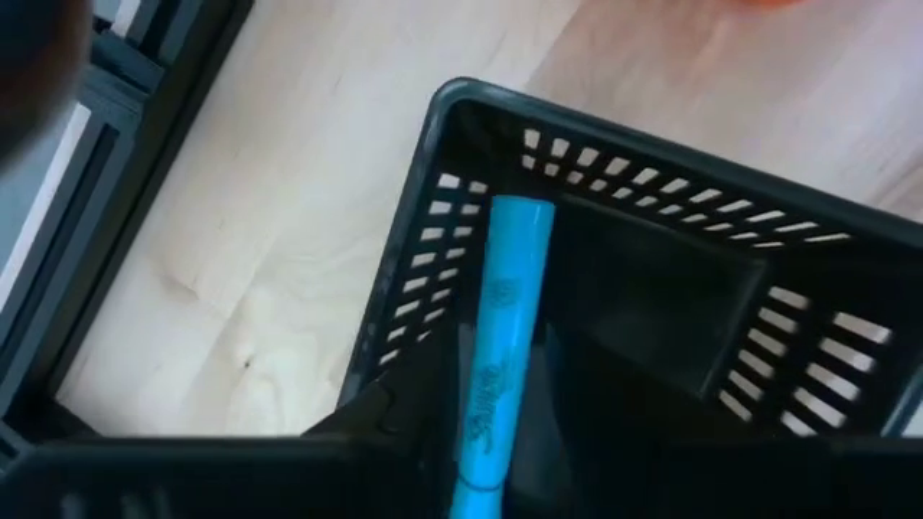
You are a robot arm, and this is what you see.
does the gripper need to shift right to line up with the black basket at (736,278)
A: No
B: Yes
B: Yes
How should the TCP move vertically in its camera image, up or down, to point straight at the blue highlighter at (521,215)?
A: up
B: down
A: up
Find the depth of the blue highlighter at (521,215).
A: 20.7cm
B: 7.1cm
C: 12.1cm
C: 12.1cm
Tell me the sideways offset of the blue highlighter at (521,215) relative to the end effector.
0.4cm right.
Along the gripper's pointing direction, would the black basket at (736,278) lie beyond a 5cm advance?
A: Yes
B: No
B: No
